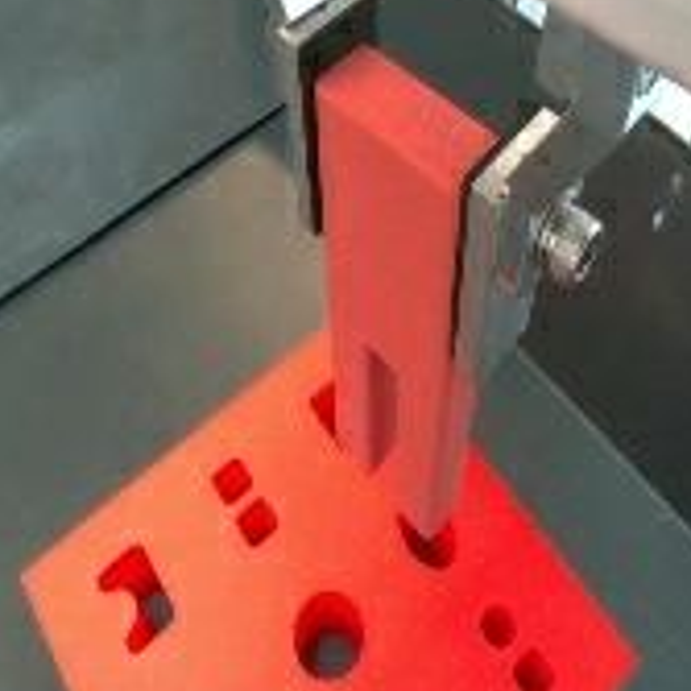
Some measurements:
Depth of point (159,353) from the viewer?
That's 46.7 centimetres.

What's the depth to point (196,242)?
The depth is 51.6 centimetres.

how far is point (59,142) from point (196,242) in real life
It's about 11.5 centimetres.

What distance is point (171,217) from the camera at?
It's about 52.9 centimetres away.

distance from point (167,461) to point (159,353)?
roughly 11.1 centimetres

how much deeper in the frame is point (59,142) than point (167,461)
13.4 centimetres behind.

